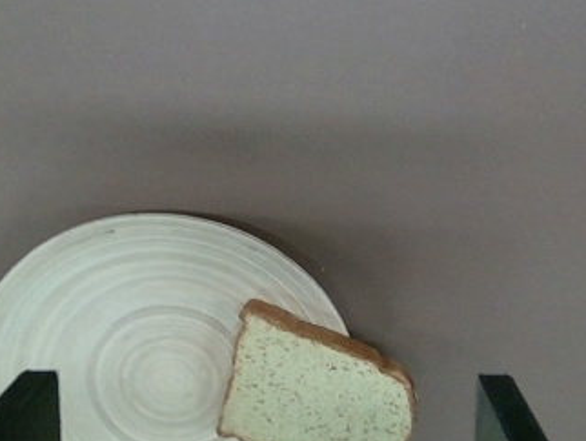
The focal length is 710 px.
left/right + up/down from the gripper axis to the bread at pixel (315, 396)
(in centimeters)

Move 1.0 cm right and 17.0 cm down.

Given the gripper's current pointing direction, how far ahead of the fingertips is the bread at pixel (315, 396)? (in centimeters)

Around 33.9 cm to go.

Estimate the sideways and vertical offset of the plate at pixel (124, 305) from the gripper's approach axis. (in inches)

Move 5.4 in left and 4.4 in down.

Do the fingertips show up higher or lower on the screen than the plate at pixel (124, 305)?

The fingertips are lower in the photo.

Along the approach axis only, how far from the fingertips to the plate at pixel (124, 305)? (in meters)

0.369 m.

